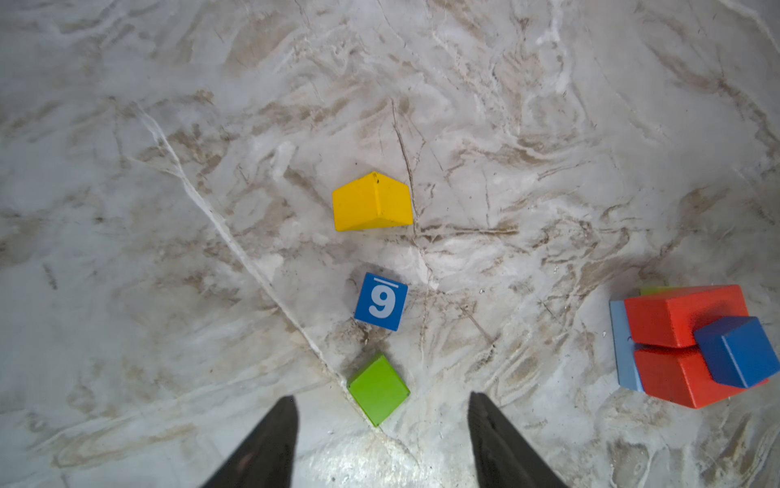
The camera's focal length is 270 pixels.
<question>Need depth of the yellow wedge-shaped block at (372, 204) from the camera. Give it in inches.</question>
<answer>Close to 7.0 in.</answer>
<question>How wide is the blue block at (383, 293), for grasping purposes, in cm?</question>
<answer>The blue block at (383, 293): about 3.0 cm.</answer>
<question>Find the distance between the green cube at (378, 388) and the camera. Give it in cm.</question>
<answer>Its depth is about 17.4 cm.</answer>
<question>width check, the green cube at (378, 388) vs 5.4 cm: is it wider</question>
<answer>no</answer>
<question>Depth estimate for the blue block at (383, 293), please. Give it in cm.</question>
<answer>The depth is 18.3 cm.</answer>
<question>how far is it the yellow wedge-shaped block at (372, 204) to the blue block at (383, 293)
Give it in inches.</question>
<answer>Somewhere around 2.2 in.</answer>
